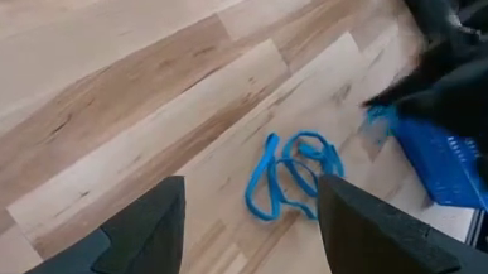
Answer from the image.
Operator check: the blue basket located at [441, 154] left or right of TCP?
=> right
Robot self-check: advance 200mm in gripper direction; still short of the blue basket? (Y/N)
=> Y
